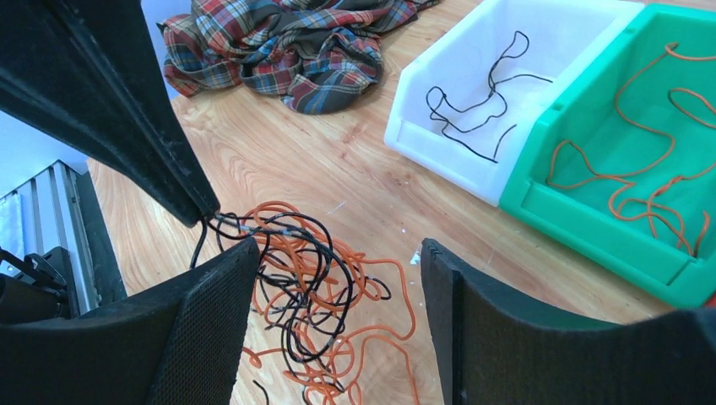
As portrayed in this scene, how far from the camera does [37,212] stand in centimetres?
49.4

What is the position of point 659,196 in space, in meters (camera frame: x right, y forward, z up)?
(0.218, 0.257, 0.003)

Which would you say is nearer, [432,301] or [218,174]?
[432,301]

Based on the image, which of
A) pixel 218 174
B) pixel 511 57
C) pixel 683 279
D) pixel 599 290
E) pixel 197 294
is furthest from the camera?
pixel 218 174

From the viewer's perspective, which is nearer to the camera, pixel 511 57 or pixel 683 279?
pixel 683 279

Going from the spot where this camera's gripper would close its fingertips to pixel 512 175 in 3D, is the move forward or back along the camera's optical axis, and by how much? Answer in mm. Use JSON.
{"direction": "forward", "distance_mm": 102}

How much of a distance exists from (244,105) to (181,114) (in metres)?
0.11

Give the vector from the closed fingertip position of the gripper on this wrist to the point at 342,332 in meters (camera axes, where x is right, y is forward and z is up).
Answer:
(-0.003, 0.125, -0.081)

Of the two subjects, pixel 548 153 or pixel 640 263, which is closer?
pixel 640 263

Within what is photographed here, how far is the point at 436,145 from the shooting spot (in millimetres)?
294

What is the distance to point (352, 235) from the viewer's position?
32.1 cm

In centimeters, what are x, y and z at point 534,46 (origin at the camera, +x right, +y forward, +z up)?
(16.9, 33.8, 14.4)

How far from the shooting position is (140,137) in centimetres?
10.1

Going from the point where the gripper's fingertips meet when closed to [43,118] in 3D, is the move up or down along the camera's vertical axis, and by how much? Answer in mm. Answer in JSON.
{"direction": "up", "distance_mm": 41}

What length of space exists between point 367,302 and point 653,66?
0.28 m

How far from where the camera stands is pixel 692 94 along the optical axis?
0.27 meters

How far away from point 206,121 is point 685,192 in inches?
20.27

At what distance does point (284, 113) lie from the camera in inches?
17.97

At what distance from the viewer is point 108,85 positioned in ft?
0.30

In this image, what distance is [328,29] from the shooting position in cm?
43.8

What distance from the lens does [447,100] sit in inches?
13.24

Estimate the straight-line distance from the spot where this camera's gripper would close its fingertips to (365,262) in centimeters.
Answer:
15.4

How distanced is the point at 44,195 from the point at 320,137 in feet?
1.39

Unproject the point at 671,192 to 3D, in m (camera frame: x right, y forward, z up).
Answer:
(0.226, 0.256, 0.005)

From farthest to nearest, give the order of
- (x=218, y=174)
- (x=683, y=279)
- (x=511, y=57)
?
1. (x=218, y=174)
2. (x=511, y=57)
3. (x=683, y=279)

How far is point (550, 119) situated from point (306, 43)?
1.034 feet

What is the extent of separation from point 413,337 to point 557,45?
283mm
